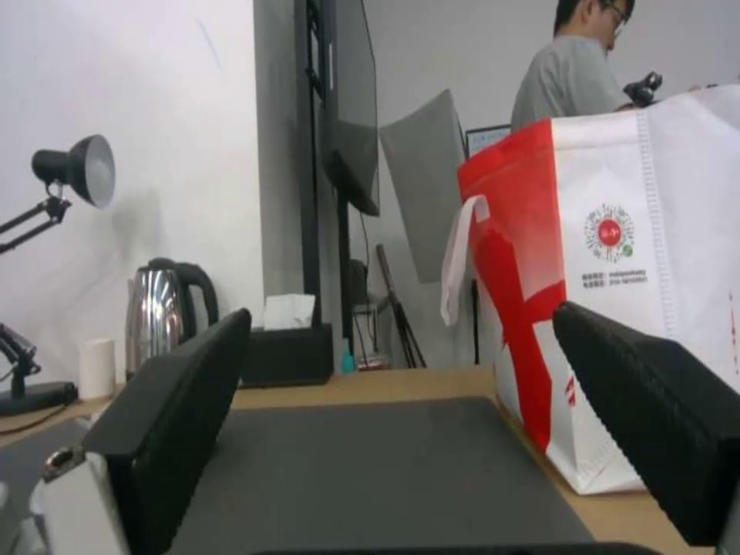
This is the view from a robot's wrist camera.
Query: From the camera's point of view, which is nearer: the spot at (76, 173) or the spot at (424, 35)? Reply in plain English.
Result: The spot at (76, 173) is nearer the lens.
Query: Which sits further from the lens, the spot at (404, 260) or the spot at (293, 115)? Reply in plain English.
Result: That's the spot at (404, 260).
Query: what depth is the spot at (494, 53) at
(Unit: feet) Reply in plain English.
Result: It's about 9.5ft away.
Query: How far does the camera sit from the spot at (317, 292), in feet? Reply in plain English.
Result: Its depth is about 3.5ft.
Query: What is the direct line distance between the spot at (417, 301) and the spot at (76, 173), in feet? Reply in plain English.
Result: Close to 8.9ft.
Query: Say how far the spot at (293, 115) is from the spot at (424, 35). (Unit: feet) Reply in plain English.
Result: I get 7.2ft.
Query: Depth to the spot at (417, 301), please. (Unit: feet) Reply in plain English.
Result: Looks like 10.8ft.
